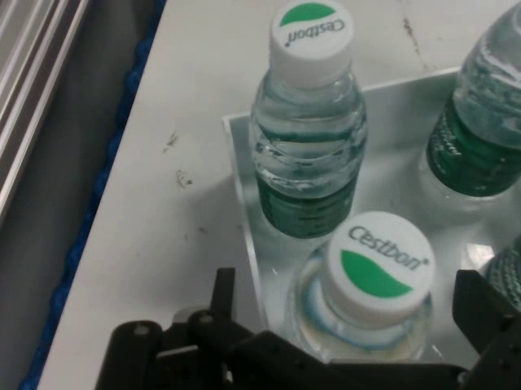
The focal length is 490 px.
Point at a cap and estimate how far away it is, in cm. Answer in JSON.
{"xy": [312, 32], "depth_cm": 18.1}
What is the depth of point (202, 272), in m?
0.347
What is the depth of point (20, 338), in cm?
52.9
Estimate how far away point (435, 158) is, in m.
0.315
